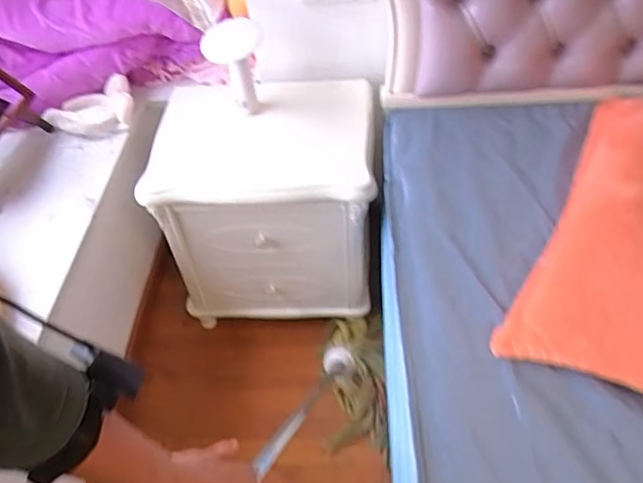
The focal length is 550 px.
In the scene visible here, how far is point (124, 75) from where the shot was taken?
1351mm

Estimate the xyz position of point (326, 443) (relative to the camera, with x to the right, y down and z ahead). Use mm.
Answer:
(12, 463, 1270)

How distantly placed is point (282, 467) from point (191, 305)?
46.7cm

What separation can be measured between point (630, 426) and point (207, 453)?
1.854 ft

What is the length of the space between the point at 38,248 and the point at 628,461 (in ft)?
3.681

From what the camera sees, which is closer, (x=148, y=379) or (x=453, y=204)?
(x=453, y=204)

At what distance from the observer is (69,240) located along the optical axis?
3.808 ft

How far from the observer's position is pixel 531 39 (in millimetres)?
1106

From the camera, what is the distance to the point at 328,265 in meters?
1.272

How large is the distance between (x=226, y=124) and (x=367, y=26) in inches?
15.36

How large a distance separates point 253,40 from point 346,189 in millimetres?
340

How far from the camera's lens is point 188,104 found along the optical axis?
1.389 meters

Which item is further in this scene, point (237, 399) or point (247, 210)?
point (237, 399)

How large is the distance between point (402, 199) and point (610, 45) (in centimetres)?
53.6

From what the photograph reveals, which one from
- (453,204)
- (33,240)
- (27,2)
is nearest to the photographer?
(453,204)

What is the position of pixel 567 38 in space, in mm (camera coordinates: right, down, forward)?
(494, -406, 1107)

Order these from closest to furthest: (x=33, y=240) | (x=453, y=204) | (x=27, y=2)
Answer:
(x=453, y=204) < (x=33, y=240) < (x=27, y=2)

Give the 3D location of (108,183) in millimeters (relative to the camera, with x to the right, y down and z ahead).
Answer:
(-471, -129, 1225)

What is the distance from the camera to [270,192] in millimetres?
1125

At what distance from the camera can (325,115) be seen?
49.63 inches

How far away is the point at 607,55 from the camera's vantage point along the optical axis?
3.718 feet

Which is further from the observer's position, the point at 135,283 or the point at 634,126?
the point at 135,283

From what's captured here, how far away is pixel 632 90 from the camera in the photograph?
118.8 cm
